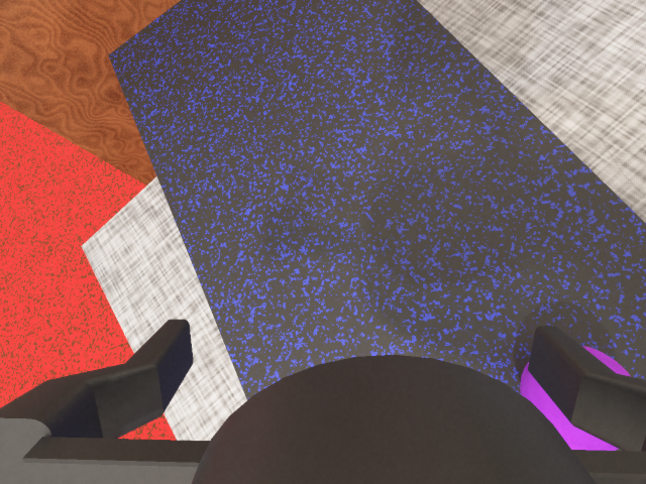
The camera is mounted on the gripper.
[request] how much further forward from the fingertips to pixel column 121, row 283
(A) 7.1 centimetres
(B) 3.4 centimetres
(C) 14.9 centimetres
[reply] C
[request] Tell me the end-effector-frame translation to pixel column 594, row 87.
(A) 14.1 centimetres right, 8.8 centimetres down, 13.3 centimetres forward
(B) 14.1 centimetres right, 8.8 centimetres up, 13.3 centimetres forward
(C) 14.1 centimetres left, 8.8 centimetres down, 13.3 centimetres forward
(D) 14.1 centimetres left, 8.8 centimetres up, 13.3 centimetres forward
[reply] B
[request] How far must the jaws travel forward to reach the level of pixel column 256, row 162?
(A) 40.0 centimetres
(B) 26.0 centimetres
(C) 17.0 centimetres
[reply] C
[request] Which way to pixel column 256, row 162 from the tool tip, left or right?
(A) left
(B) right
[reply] A
